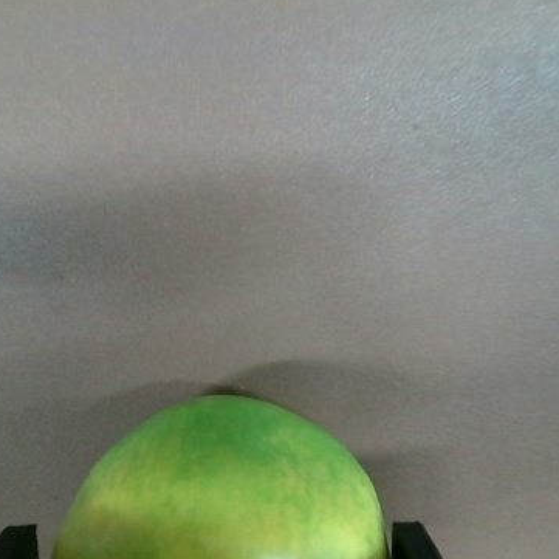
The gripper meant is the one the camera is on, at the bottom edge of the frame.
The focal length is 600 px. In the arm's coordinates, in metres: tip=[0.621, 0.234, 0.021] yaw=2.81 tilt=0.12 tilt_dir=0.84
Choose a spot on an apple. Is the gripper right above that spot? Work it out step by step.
Apple: pixel (220, 547)
Where the gripper would land: (214, 534)
Offset right in the picture ≈ 0.005 m
Offset up in the picture ≈ 0.022 m, after correcting for the viewing angle (in raw pixels, the point is below the landing spot)
Picture right, in the arm's axes = (cos(yaw), sin(yaw)) = (cos(2.81), sin(2.81)) = (-0.946, 0.326)
Picture up, in the arm's axes = (-sin(yaw), cos(yaw)) = (-0.326, -0.946)
Move = offset right * picture right + offset up * picture up = 0.005 * (-0.946, 0.326) + 0.022 * (-0.326, -0.946) = (-0.012, -0.019) m
New position = tip + move = (0.621, 0.234) + (-0.012, -0.019) = (0.609, 0.215) m
Length of the move = sqrt((-0.012)^2 + (-0.019)^2) = 0.022 m
Lined up (within 0.02 m)? 0.022 >= 0.02, so no
